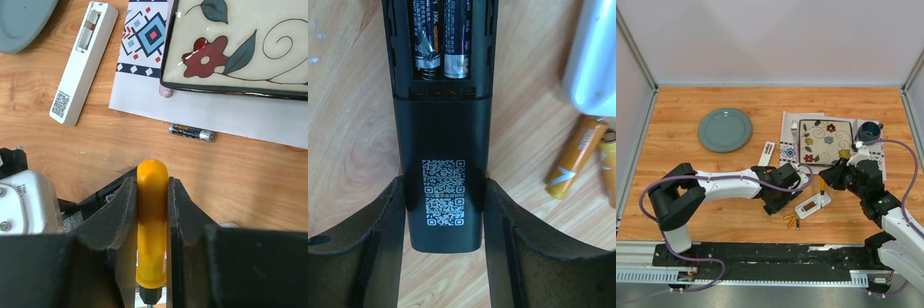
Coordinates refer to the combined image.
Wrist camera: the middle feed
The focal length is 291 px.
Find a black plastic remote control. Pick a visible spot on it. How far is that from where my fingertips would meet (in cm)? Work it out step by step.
Where the fingertips would meet: at (445, 183), depth ≈ 14.9 cm
Black plastic remote control: at (441, 133), depth ≈ 11.7 cm
Ahead = object depth - fingertip depth = 11.7 - 14.9 = -3.2 cm
Right of the fingertips ≈ -0.2 cm
Down from the fingertips ≈ -2.4 cm
Straight-line distance = sqrt(ahead^2 + right^2 + down^2) = sqrt((-3.2)^2 + (-0.2)^2 + (-2.4)^2) = 4.0 cm
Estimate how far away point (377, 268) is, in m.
0.077
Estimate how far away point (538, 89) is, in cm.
12.6
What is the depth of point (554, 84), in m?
0.125
